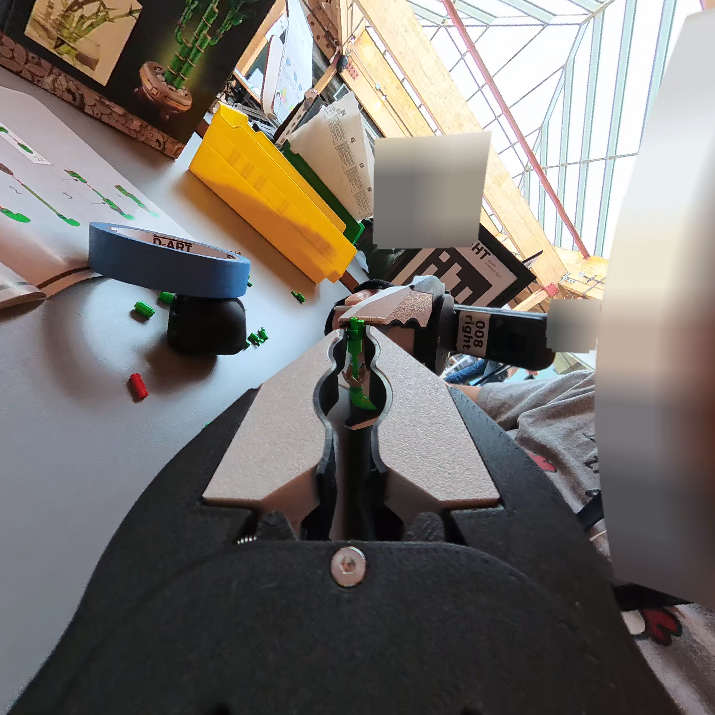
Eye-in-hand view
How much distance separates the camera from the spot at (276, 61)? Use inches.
41.5
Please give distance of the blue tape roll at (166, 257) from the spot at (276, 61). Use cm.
133.2
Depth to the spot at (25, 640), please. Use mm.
91
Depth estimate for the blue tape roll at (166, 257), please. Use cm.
17.2
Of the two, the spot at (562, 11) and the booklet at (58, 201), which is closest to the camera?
booklet at (58, 201)
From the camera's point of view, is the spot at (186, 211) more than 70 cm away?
No.
